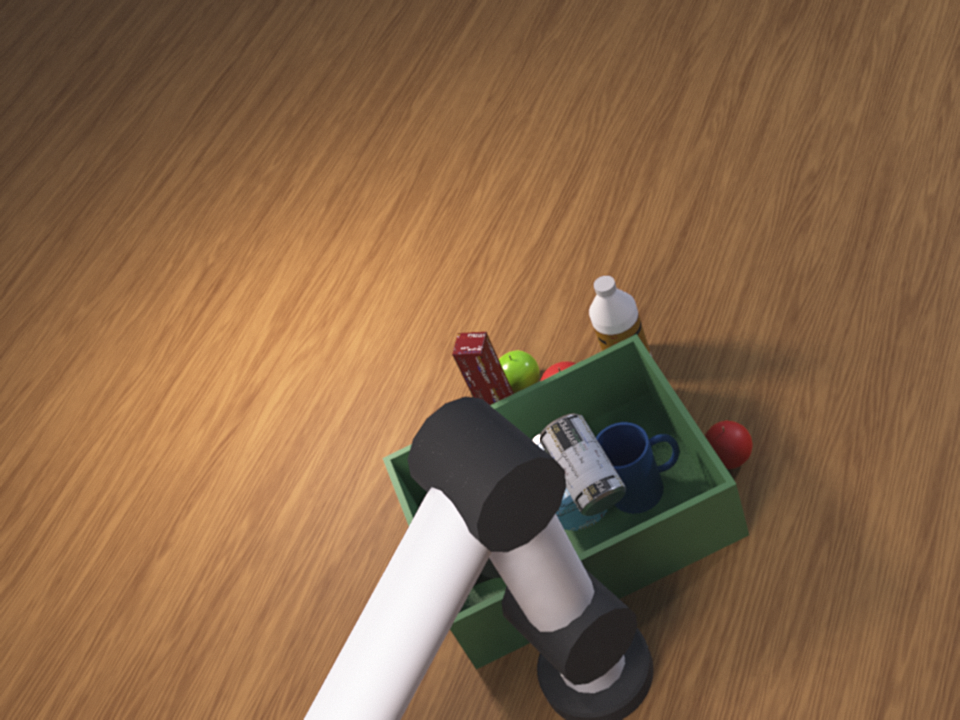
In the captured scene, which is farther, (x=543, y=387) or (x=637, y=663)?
(x=543, y=387)

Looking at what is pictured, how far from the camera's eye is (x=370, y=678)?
116.5cm

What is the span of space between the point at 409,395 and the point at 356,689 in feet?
2.717

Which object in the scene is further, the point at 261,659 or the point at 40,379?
the point at 40,379

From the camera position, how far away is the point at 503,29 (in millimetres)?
2553

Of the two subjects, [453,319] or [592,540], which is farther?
[453,319]

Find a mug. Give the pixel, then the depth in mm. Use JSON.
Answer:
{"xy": [639, 472], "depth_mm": 1613}

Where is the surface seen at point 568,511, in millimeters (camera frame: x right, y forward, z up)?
(119, 1640, -204)

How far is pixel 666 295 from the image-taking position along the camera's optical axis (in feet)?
6.318

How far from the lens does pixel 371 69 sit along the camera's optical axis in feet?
8.547

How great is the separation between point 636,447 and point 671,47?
0.989 m

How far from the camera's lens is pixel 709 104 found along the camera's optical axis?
219.6 cm

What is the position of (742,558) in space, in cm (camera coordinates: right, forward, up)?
(34.1, 158.6, -25.8)

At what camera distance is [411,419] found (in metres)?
1.918

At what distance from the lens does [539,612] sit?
4.412 feet

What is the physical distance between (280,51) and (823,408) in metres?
1.611

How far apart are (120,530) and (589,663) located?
2.945ft

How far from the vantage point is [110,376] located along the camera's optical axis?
2.206 m
